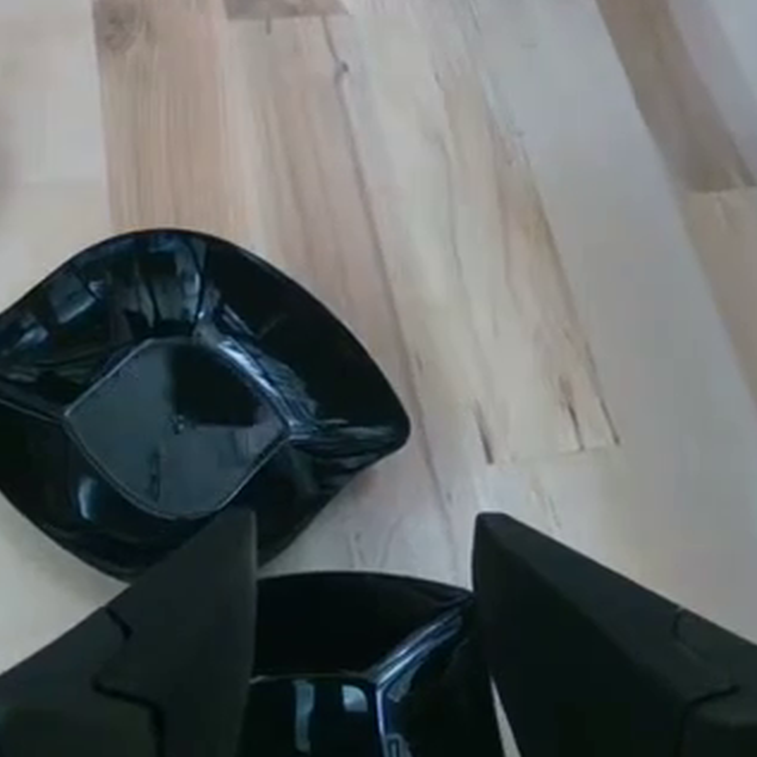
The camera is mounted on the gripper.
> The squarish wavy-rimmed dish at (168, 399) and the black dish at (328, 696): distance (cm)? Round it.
8
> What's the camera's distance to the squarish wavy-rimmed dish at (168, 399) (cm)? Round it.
18
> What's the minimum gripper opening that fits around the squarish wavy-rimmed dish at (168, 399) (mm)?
84
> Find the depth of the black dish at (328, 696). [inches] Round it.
6
